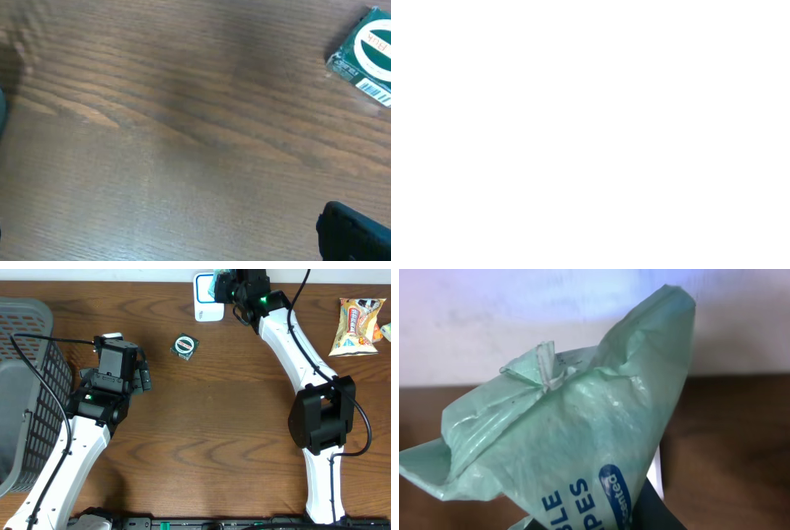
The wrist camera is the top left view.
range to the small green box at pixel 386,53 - 0.273m
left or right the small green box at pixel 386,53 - Right
